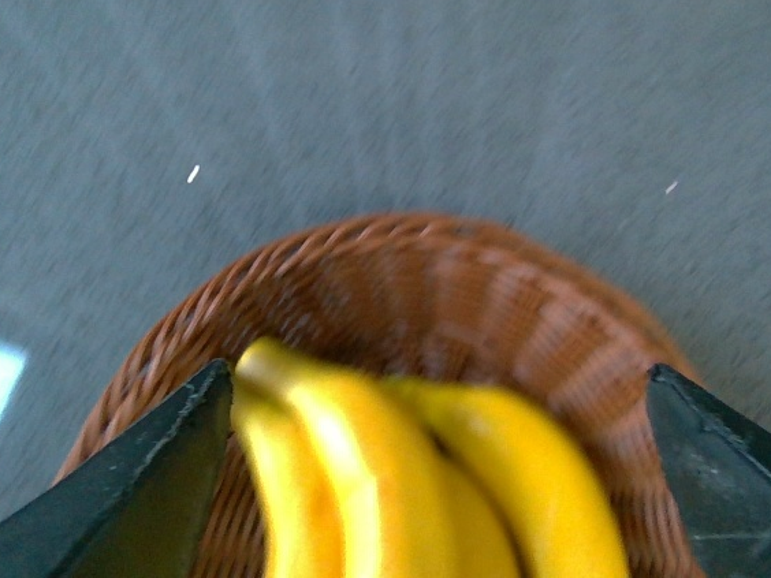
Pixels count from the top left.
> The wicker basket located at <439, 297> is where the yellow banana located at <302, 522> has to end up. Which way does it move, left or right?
right
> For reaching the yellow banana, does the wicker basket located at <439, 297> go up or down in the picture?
down
